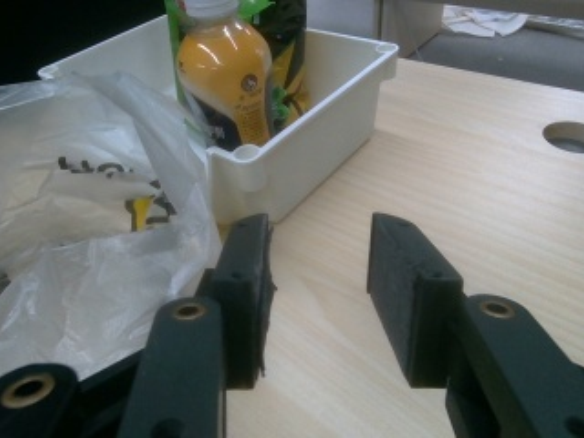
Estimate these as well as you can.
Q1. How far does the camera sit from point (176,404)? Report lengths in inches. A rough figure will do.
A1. about 2 in

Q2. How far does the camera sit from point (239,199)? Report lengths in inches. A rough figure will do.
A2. about 11 in

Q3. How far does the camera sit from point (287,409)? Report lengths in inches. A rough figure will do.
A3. about 8 in

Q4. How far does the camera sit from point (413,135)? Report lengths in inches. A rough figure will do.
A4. about 15 in

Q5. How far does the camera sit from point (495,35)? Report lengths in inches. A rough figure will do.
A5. about 75 in

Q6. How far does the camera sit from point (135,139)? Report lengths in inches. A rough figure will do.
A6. about 10 in

